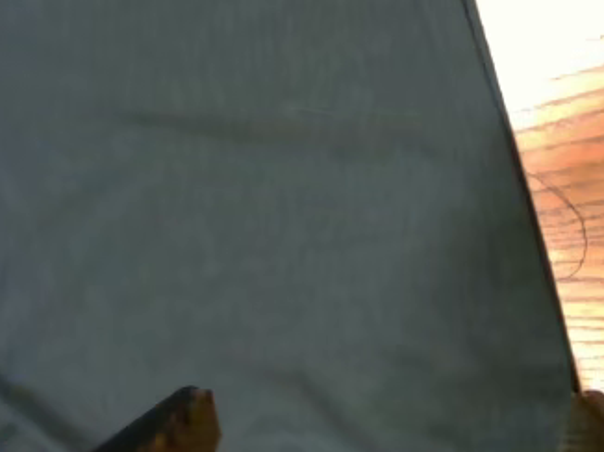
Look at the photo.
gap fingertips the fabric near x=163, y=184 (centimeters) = 26
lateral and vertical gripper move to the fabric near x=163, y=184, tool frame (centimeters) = left by 12, down by 5
